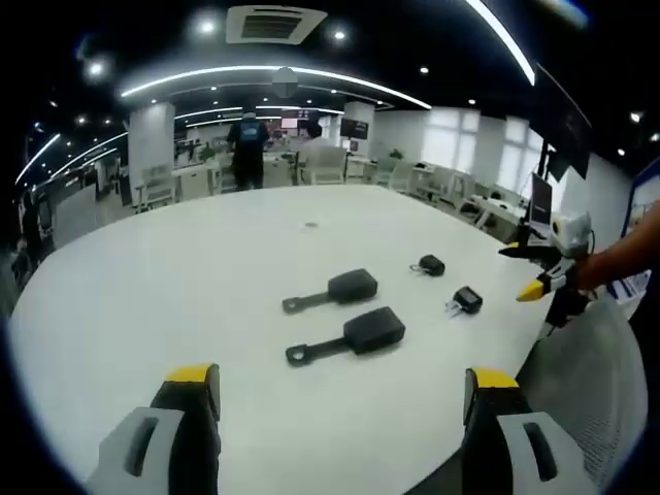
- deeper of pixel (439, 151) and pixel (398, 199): pixel (439, 151)
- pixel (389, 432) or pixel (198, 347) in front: pixel (389, 432)
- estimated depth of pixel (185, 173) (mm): 2046
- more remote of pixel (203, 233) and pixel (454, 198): pixel (454, 198)
